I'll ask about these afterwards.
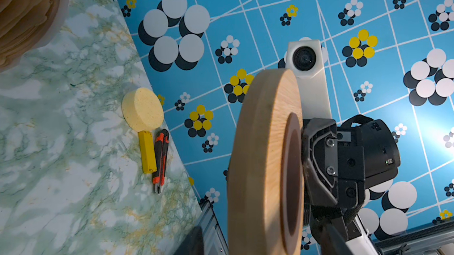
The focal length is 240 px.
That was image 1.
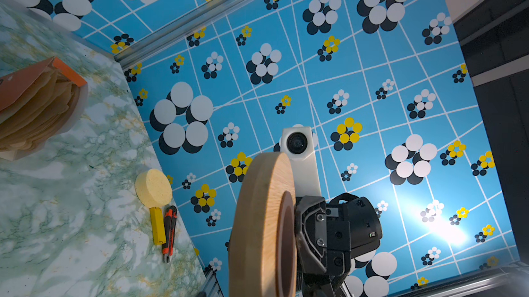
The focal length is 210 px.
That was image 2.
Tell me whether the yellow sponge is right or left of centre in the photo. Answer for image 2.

left

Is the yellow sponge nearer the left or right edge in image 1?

left

